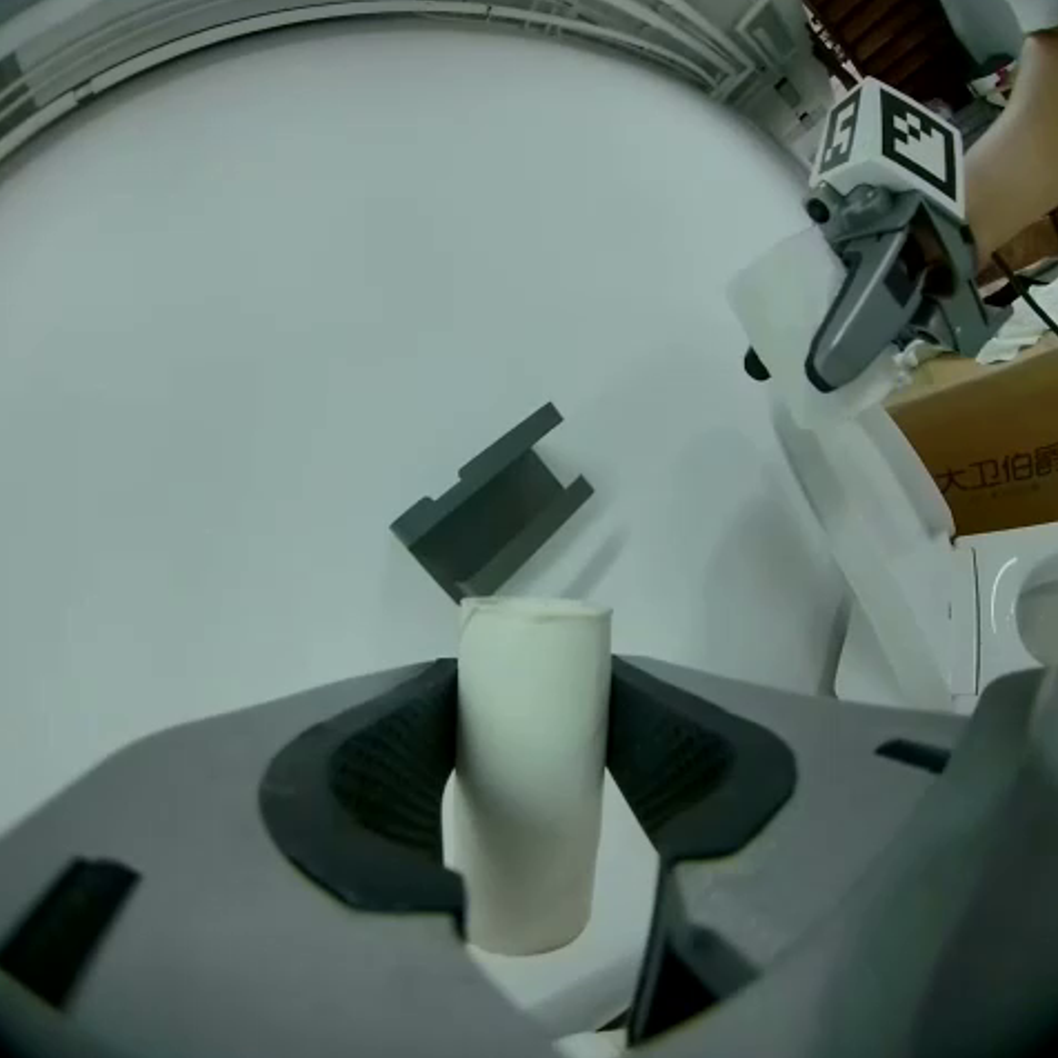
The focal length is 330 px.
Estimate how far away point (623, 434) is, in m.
0.424
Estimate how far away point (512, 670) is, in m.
0.095
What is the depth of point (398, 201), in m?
0.366
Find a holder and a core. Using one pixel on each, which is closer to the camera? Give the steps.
Holder: at (492, 503), depth ≈ 34.8 cm
Core: at (530, 690), depth ≈ 9.3 cm
Depths: 9.3 < 34.8
Closer to the camera: core
